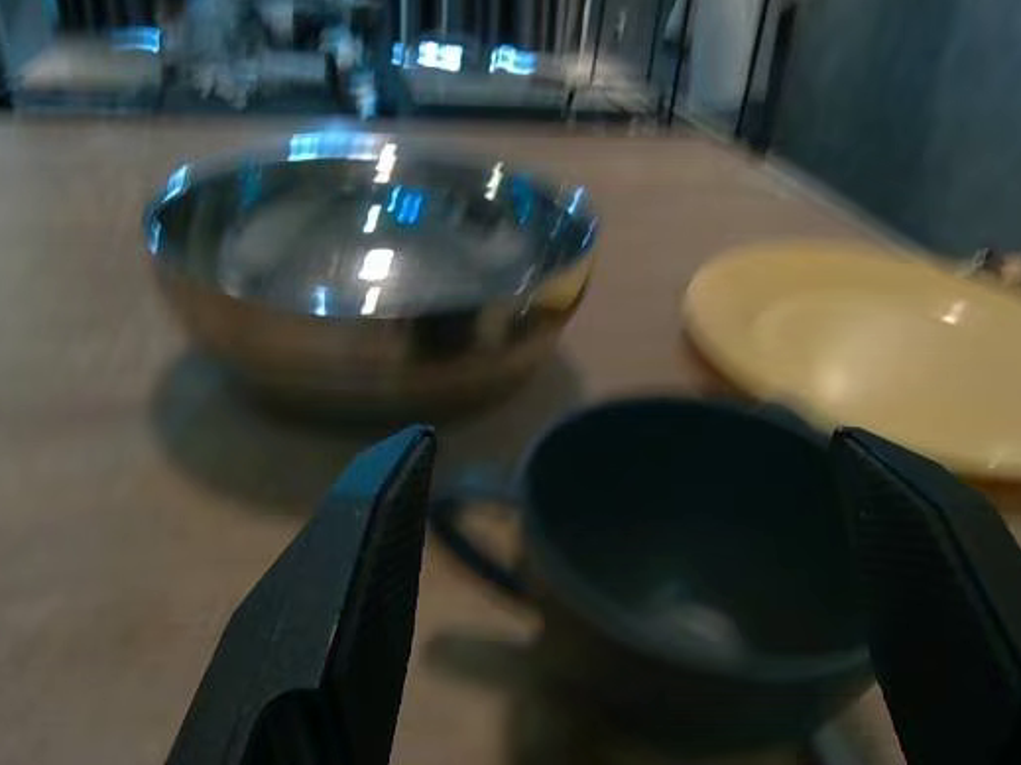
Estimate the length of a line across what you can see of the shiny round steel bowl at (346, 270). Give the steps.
Actual size ≈ 14.8 cm
Endpoints: (147, 239), (574, 306)
Size in pixels = √((574 - 147)² + (306 - 239)²) = 432 px
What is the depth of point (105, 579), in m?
0.223
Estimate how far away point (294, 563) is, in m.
0.075
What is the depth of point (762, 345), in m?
0.359
